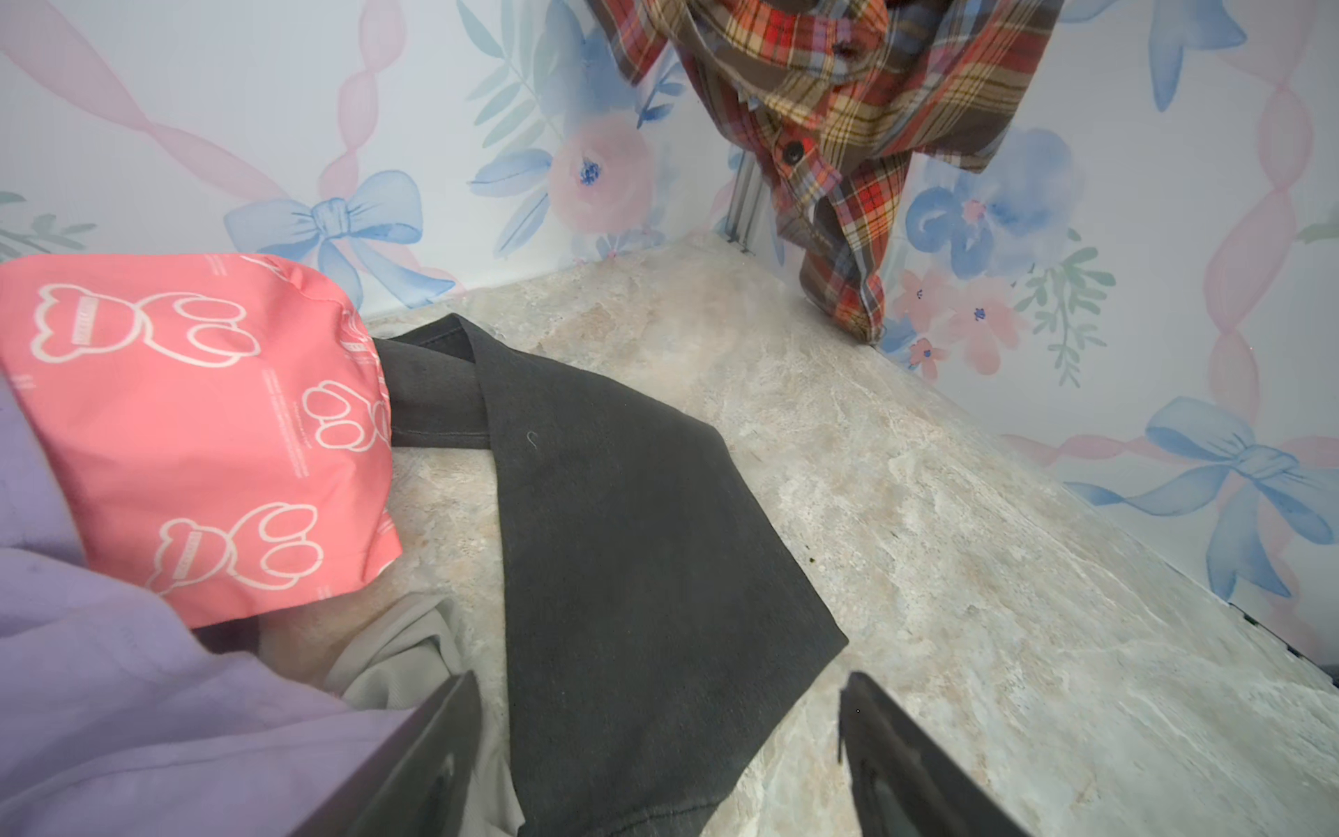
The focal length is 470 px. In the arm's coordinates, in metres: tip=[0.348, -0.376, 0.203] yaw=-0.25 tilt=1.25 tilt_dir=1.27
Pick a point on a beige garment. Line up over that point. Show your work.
Beige garment: at (402, 658)
Going straight down, the gripper lands at: (600, 834)
Error right in the image ≈ -0.104 m
Error up in the image ≈ 0.059 m
Image right, in the arm's axes = (cos(yaw), sin(yaw)) = (cos(-0.25), sin(-0.25)) = (0.969, -0.247)
Image up, in the arm's axes = (-sin(yaw), cos(yaw)) = (0.247, 0.969)
Move = error right × image right + error up × image up = -0.104 × (0.969, -0.247) + 0.059 × (0.247, 0.969) = (-0.086, 0.083) m
New position = tip + move = (0.348, -0.376) + (-0.086, 0.083) = (0.262, -0.293) m
Distance to move = √((-0.086)² + 0.083²) = 0.120 m
Already lined up (within 0.02 m)? 0.120 ≥ 0.02, so no
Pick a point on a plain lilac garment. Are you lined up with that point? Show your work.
Plain lilac garment: at (155, 736)
Going straight down, the gripper lands at: (600, 834)
Error right in the image ≈ -0.176 m
Error up in the image ≈ 0.020 m
Image right, in the arm's axes = (cos(yaw), sin(yaw)) = (cos(-0.25), sin(-0.25)) = (0.969, -0.247)
Image up, in the arm's axes = (-sin(yaw), cos(yaw)) = (0.247, 0.969)
Move = error right × image right + error up × image up = -0.176 × (0.969, -0.247) + 0.020 × (0.247, 0.969) = (-0.166, 0.063) m
New position = tip + move = (0.348, -0.376) + (-0.166, 0.063) = (0.182, -0.313) m
Distance to move = √((-0.166)² + 0.063²) = 0.178 m
Lined up (within 0.02 m)? 0.178 ≥ 0.02, so no
